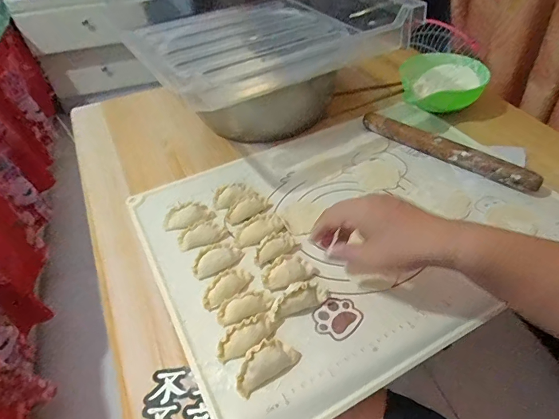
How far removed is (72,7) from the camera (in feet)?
5.568

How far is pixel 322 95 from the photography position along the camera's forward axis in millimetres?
641

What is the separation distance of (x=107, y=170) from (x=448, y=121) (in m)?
0.557

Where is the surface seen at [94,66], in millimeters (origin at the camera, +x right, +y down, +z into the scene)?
(-730, -569, 1793)

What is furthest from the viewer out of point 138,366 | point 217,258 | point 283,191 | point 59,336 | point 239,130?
point 59,336

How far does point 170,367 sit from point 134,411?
46mm

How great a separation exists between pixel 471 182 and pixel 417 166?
8.1cm

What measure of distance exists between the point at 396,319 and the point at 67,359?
33.03 inches

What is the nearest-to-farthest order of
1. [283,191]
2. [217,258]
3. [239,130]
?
1. [217,258]
2. [283,191]
3. [239,130]

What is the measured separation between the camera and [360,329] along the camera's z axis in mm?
392

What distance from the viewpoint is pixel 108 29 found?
1755 millimetres

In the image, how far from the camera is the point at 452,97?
0.632 meters

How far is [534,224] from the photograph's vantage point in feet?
1.543

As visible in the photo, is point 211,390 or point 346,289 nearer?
point 211,390

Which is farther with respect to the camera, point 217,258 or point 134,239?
point 134,239

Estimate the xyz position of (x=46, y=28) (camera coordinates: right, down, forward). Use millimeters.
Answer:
(-852, -666, 1693)

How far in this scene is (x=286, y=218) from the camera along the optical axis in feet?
1.711

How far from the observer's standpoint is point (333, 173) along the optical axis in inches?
23.07

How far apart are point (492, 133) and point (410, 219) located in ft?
1.349

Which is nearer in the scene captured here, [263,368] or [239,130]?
[263,368]

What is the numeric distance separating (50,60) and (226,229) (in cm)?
160.1

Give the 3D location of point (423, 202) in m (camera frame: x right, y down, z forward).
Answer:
(0.200, -0.010, 0.541)

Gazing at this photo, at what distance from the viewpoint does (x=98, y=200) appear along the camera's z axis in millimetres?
605
